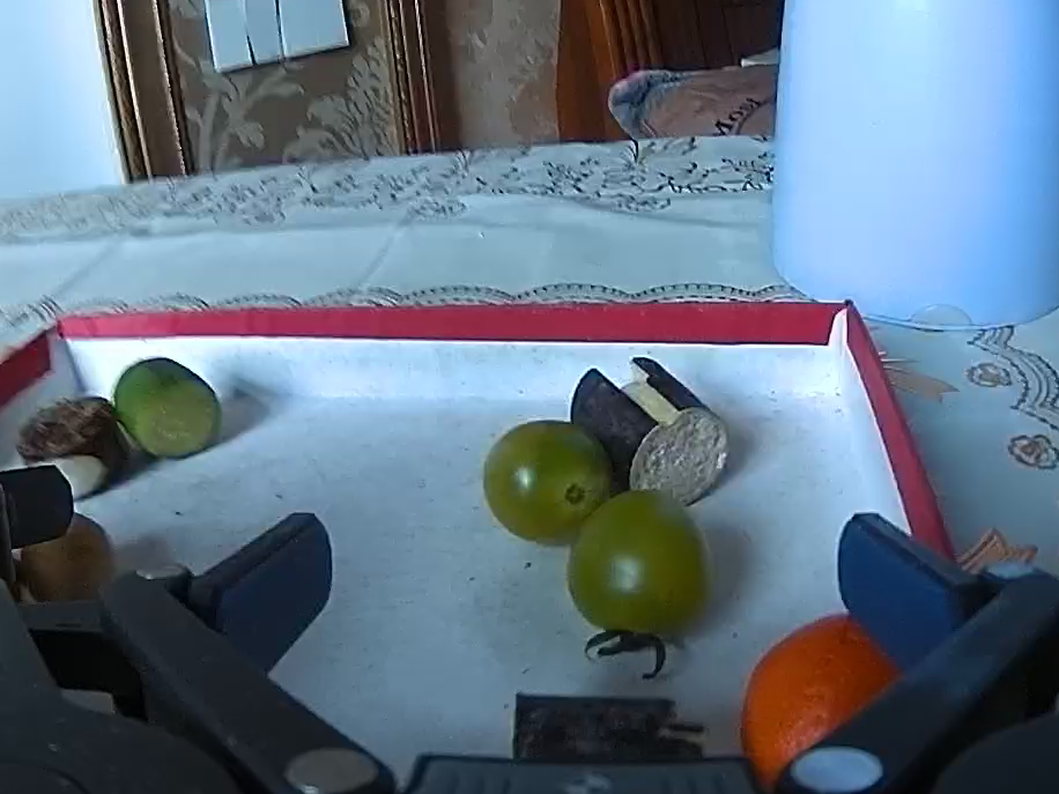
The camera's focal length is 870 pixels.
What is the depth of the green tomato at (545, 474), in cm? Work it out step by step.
Physical size ≈ 3.3 cm
Endpoints: (502, 525), (584, 431)
Size in the image = sqrt((584 - 502)^2 + (525 - 431)^2) = 125 px
Distance from the camera = focal length * physical size / size in the image = 870 * 3.3 / 125 = 23.0 cm
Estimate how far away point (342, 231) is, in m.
0.491
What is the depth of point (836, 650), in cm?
14.5
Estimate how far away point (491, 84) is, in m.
1.233
